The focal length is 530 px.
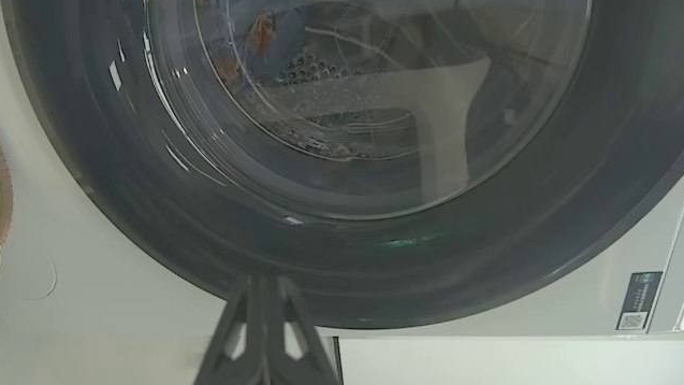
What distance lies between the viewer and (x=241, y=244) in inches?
17.28

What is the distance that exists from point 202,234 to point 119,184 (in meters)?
0.079

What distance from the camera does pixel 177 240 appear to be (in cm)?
42.5

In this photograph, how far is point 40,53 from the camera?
351 mm

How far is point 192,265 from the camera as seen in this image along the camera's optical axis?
1.442ft

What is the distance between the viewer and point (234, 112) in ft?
1.411

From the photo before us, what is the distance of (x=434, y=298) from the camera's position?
1.390 ft

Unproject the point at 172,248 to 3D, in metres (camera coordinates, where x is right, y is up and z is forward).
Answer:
(-0.142, -0.047, 0.426)

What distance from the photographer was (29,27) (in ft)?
1.120

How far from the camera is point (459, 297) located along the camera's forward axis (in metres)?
0.425

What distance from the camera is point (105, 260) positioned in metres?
0.495

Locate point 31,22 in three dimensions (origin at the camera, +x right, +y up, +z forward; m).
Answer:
(-0.212, 0.119, 0.339)

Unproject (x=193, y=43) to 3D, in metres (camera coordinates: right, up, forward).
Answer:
(-0.114, 0.115, 0.403)
